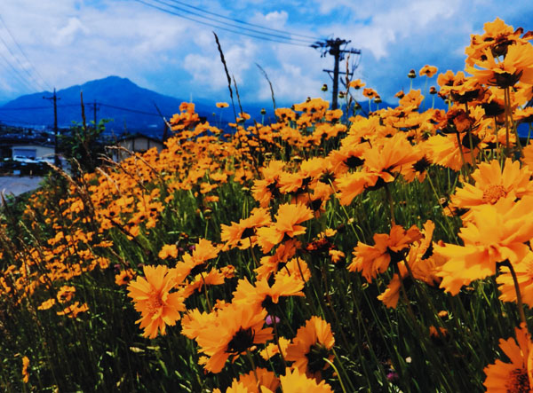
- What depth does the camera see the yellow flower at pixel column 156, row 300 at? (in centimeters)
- 31.7 cm
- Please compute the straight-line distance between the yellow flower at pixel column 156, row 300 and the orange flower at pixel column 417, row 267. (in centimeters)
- 18.4 cm
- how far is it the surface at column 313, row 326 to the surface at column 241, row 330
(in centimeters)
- 5.0 cm
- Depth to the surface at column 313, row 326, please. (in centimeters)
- 30.5 cm
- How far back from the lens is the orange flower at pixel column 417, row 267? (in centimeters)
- 30.3 cm
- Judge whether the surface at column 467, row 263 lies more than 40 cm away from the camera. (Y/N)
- N
